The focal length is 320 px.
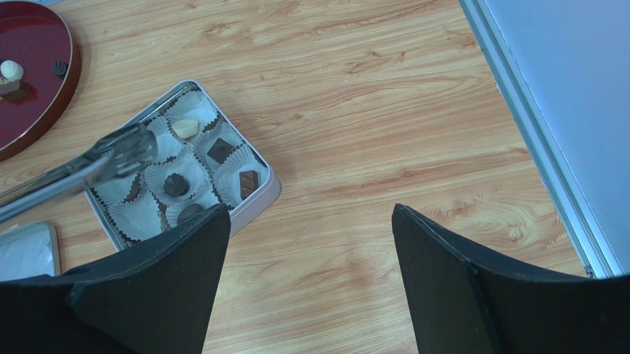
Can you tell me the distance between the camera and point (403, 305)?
33.8cm

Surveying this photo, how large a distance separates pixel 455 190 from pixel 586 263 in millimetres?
160

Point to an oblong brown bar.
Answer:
[248,183]

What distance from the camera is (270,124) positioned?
0.428 metres

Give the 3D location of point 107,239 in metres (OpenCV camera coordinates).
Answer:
(-0.258, 0.081, 0.399)

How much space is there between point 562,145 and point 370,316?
1.109 feet

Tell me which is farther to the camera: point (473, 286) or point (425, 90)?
point (425, 90)

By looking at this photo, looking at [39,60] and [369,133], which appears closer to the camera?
[369,133]

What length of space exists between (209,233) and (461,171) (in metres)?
0.338

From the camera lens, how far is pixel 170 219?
1.216ft

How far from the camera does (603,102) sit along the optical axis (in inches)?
13.61

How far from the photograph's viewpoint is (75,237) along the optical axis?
15.96 inches

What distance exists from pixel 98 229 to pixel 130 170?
0.304 feet

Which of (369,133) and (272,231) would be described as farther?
(369,133)

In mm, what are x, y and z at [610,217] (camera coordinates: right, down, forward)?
(346, 48, 363)

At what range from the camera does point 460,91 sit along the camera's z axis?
41.2 cm

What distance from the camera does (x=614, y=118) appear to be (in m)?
0.336

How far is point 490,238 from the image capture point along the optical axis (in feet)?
1.147

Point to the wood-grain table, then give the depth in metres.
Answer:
[384, 111], 0.415 metres
